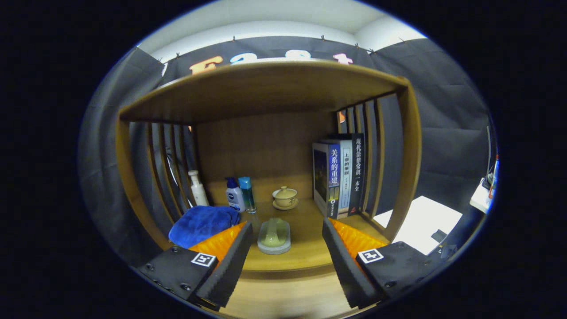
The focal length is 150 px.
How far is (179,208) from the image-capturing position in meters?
0.326

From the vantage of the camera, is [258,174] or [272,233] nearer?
[272,233]

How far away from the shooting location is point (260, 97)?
0.920ft

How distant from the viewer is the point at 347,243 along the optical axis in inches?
3.59

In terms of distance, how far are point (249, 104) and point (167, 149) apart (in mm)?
275

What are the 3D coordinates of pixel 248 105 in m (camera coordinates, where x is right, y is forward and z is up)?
(-0.100, 0.337, 0.177)

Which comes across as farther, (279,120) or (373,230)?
(279,120)

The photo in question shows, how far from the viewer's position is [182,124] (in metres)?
0.374

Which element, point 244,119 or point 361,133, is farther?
point 244,119

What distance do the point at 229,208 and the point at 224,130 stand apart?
31.9 cm

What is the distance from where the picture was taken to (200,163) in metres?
0.500

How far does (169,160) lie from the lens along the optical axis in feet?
1.034

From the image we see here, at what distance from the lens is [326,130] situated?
513mm

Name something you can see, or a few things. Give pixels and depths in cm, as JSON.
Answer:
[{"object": "lidded cup", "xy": [285, 197], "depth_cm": 45.1}, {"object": "blue towel", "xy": [201, 223], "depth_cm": 29.7}]

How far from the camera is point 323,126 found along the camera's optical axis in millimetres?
509

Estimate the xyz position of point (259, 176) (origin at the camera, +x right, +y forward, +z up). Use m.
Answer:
(-0.104, 0.534, -0.046)

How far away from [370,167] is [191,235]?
19.19 inches

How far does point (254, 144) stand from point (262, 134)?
53 mm
